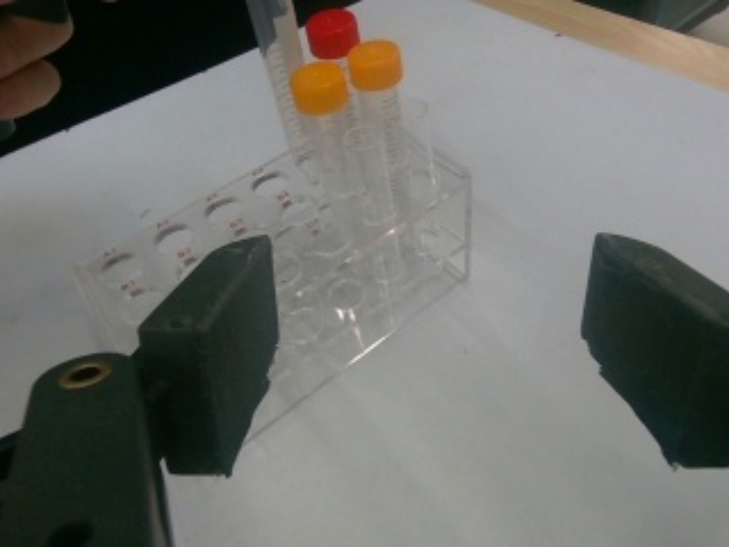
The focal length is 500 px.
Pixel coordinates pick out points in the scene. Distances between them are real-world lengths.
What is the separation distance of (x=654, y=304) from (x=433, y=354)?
0.544 ft

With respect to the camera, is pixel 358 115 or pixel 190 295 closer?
pixel 190 295

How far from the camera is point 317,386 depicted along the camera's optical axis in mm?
235

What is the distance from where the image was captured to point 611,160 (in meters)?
0.308

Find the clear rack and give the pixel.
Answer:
[290,299]

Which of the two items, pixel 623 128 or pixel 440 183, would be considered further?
pixel 623 128

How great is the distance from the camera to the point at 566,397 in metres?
0.214

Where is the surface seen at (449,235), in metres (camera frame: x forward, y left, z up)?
(0.281, -0.049, 0.021)

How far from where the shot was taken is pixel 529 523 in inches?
7.29

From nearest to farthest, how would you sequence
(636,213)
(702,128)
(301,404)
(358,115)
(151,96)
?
(358,115) < (301,404) < (636,213) < (702,128) < (151,96)

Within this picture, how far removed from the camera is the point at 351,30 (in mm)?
195

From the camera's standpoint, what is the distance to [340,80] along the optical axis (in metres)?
0.180

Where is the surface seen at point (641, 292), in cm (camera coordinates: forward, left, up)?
(8.0, -4.6, -0.3)

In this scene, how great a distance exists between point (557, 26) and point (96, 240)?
1.457 feet

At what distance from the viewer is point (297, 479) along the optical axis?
210 millimetres

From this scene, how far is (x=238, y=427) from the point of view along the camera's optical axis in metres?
0.081

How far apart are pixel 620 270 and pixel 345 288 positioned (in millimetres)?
136
